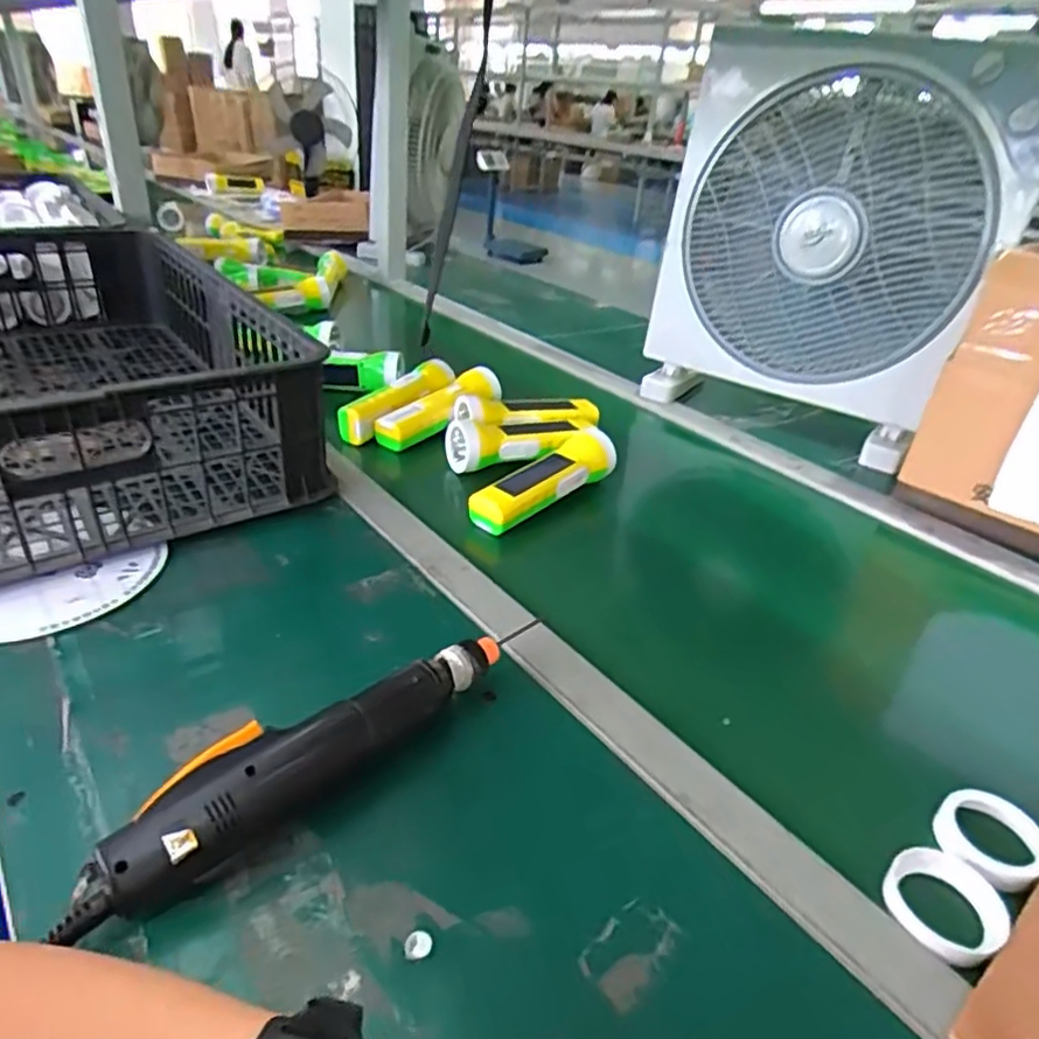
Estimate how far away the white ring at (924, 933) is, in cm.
36.4
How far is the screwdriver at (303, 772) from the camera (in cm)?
39.1
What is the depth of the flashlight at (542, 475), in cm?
69.0
